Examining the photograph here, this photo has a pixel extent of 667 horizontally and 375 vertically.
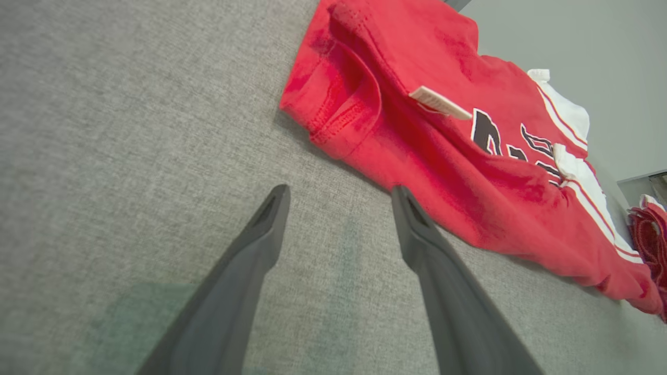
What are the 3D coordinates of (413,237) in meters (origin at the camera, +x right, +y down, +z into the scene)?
(0.025, 0.018, 0.078)

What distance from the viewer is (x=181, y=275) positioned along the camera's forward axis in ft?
0.298

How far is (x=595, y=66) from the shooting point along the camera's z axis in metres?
0.582

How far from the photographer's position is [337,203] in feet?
0.417

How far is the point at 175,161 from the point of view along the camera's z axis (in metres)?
0.099

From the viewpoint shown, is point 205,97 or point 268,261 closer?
point 268,261

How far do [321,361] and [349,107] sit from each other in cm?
11.5

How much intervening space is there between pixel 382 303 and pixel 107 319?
110 millimetres

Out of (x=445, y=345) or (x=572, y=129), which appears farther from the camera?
(x=572, y=129)

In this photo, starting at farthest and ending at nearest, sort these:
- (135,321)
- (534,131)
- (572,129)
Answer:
(572,129), (534,131), (135,321)

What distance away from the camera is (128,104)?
0.096 metres

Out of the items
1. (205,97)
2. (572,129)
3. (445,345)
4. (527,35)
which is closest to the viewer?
(445,345)

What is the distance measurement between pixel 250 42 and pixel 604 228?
0.337 meters

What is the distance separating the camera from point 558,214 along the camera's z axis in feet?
0.675

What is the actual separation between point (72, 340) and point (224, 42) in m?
0.131

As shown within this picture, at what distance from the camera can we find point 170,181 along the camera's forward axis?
0.096 m

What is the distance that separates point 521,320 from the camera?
6.71 inches

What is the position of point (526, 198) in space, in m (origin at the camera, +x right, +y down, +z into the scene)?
(0.146, 0.014, 0.189)

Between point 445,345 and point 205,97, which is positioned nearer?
point 445,345

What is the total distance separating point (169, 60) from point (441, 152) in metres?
0.144

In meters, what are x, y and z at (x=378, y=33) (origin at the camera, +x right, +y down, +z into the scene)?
(0.023, -0.074, 0.127)

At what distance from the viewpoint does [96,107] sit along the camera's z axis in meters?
0.091

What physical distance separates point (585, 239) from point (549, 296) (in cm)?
6.4
